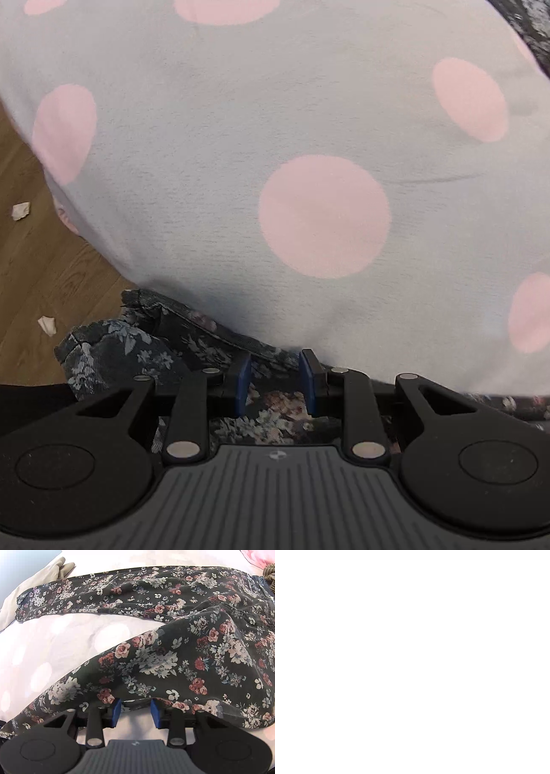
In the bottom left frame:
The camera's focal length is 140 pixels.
Q1. What's the straight distance from the point at <166, 587> over to the dark floral-print cotton trousers seen at <204, 658>? Answer in mm.
A1. 217 mm

Q2. Looking at this photo, would you say the point at <170, 561> is nearer to the camera than the dark floral-print cotton trousers seen at <204, 658>?
A2. No

Q3. Quick one: depth of the point at <161, 681>? Answer in mm.
A3. 184 mm

Q4. Is the gap between the camera and the point at <166, 587> smaller than 500 mm?
A4. Yes

Q5. What distance is the point at <130, 558> from the camera at? Answer in mm.
A5. 423 mm

